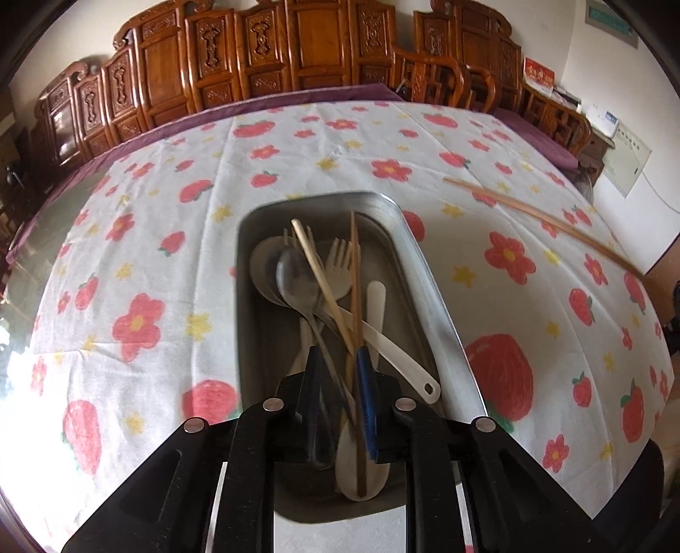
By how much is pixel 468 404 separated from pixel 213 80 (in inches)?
51.79

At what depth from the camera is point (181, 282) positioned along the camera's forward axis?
218 millimetres

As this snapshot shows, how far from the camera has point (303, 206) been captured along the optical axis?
0.20 metres

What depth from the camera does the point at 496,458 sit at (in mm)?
51

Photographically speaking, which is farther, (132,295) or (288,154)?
(288,154)

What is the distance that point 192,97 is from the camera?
786 mm

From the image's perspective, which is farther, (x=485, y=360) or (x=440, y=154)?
(x=440, y=154)

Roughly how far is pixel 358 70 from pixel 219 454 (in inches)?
51.36

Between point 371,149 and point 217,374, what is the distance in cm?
35.0

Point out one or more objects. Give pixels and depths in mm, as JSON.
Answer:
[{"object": "metal tray", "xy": [419, 272], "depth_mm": 173}]

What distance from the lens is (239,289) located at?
6.06 inches

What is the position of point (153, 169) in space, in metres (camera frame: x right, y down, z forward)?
(-0.338, -0.219, 0.349)

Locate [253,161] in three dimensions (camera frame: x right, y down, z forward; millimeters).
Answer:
(-123, -183, 329)

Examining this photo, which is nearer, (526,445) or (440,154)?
(526,445)

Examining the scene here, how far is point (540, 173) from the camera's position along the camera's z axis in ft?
1.19

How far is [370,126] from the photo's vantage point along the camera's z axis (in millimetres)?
399

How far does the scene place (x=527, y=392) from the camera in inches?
6.42

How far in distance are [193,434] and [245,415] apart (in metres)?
0.02
